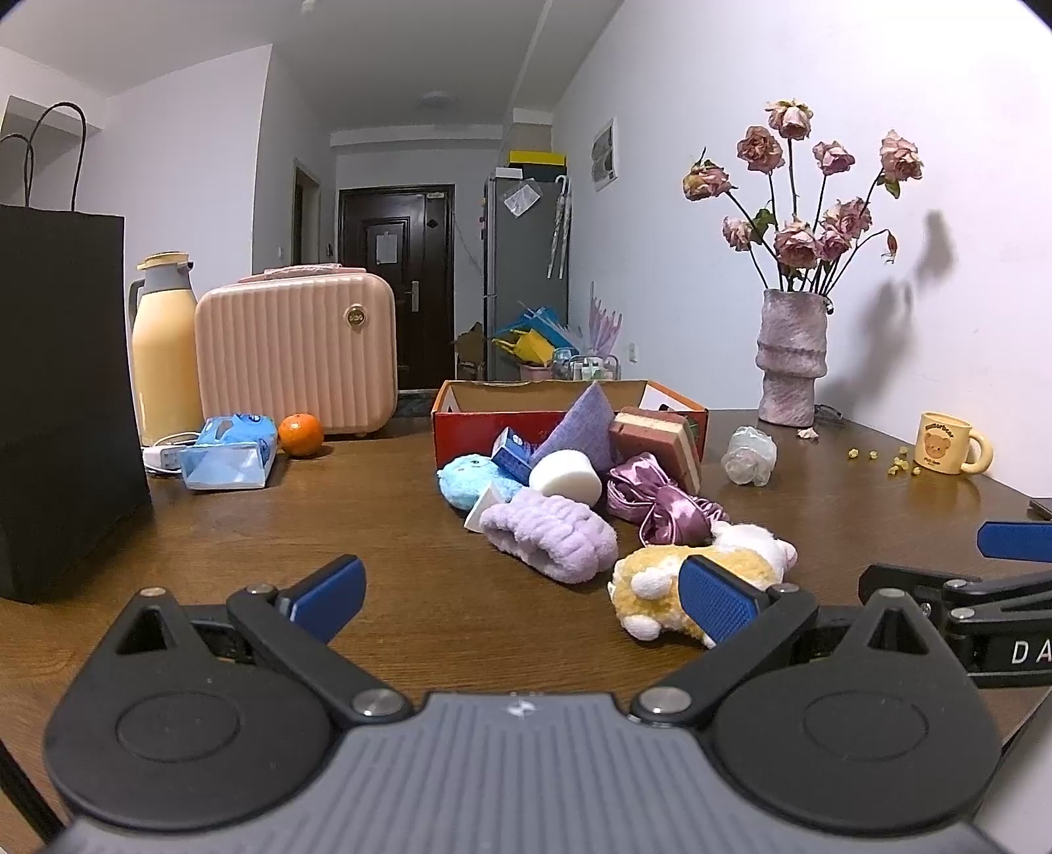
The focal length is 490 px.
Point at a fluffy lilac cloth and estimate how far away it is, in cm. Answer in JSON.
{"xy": [553, 535], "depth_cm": 33.3}
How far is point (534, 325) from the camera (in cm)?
292.4
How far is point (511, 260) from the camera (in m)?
3.144
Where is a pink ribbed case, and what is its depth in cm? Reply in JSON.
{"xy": [294, 339], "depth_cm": 63.1}
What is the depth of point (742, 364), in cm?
130.9
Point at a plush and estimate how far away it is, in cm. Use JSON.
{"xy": [465, 478], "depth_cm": 45.5}
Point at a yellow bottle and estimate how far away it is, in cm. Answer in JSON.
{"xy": [162, 318], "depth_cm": 59.4}
